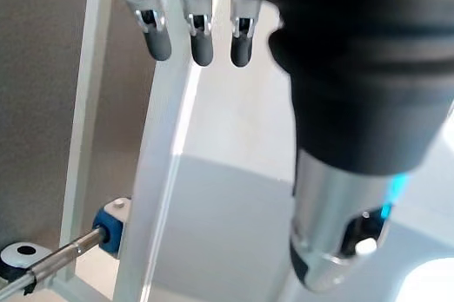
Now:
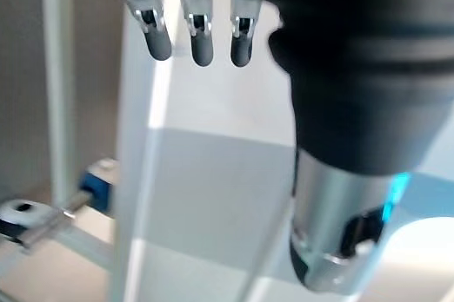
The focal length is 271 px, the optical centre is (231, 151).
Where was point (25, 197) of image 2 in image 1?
[31, 241]
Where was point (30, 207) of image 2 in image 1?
[35, 251]
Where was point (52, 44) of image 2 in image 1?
[81, 91]
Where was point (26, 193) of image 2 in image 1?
[32, 237]
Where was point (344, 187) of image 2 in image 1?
on the gripper
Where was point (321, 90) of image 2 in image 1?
on the gripper
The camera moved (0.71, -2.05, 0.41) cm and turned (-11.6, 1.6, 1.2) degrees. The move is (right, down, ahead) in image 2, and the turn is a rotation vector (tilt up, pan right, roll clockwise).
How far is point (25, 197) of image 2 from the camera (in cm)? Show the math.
In image 1: (31, 241)
Lens distortion: small
Without the rotation = (31, 241) rotated by (11.6, -1.6, -1.2) degrees = (30, 188)
Parallax in y = 188 − 197 = -9 px, too small to triangulate
Depth ≈ 63.1 cm
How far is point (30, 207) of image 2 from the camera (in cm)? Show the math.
In image 1: (35, 251)
Lens distortion: small
Without the rotation = (35, 251) rotated by (11.6, -1.6, -1.2) degrees = (36, 198)
Parallax in y = 198 − 207 = -9 px, too small to triangulate
Depth ≈ 60.6 cm
